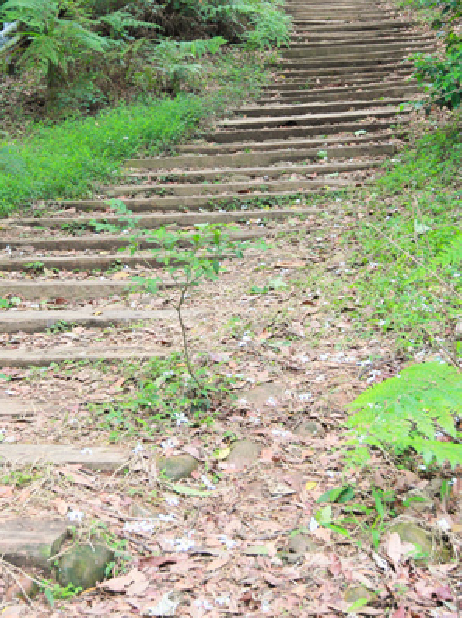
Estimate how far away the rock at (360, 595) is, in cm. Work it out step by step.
Edge pixels: (344, 595), (376, 595)
Physical span ≈ 10.0 cm
Span in the image = 376 − 344 = 32 px
Focal length ≈ 700 px
Depth = focal length × physical span / span in the image = 700 × 10.0 / 32 = 218.8 cm
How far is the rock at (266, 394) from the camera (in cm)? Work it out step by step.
Edge pixels: (244, 399), (283, 392)
Physical span ≈ 18.7 cm
Span in the image = √((283 − 244)² + (399 − 392)²) = 40 px
Depth = focal length × physical span / span in the image = 700 × 18.7 / 40 = 327.2 cm
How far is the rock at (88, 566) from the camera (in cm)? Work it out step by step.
Edge pixels: (55, 565), (110, 565)
Physical span ≈ 18.3 cm
Span in the image = 110 − 55 = 55 px
Depth = focal length × physical span / span in the image = 700 × 18.3 / 55 = 232.9 cm
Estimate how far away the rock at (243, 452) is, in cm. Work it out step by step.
Edge pixels: (249, 439), (237, 469)
Physical span ≈ 13.5 cm
Span in the image = √((249 − 237)² + (469 − 439)²) = 32 px
Depth = focal length × physical span / span in the image = 700 × 13.5 / 32 = 295.3 cm
